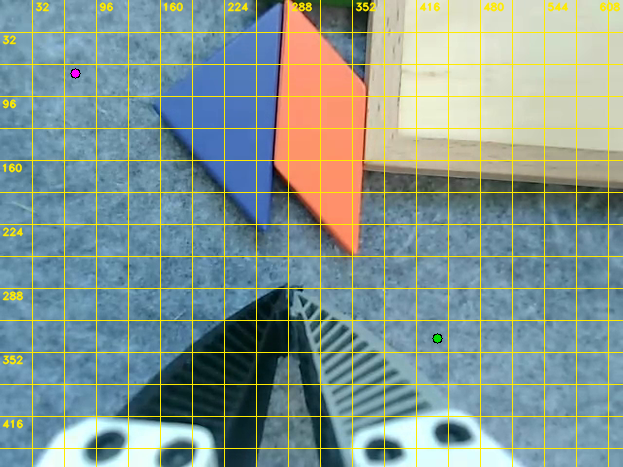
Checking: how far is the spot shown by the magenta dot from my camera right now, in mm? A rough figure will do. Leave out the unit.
127
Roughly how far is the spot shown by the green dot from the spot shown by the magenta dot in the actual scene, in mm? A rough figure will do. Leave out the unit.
131
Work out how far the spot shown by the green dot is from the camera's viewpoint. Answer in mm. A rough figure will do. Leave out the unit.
131
